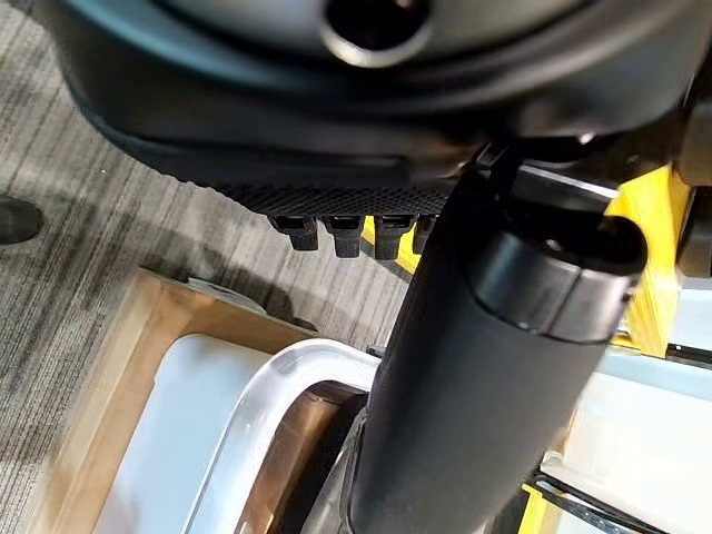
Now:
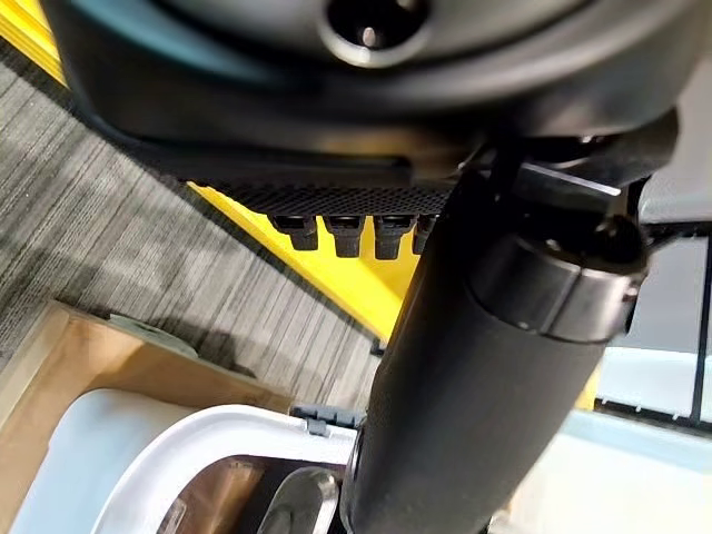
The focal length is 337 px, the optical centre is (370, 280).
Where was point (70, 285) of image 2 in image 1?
[152, 251]
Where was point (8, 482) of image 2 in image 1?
[125, 423]
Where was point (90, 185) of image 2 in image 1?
hidden
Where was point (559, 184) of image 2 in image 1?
on the gripper
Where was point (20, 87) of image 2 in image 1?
hidden
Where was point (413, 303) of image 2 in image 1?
on the gripper
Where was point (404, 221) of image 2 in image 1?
on the gripper
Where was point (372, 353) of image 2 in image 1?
hidden
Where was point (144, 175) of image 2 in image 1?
hidden
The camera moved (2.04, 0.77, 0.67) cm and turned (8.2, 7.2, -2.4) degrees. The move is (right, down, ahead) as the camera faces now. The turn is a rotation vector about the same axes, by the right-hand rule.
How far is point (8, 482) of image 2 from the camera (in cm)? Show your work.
Match in image 1: (125, 423)
Lens distortion: too large to triangulate
Estimated depth ≈ 36.4 cm
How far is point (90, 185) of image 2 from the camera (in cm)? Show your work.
Match in image 1: hidden, so can't triangulate
Estimated depth ≈ 51.0 cm
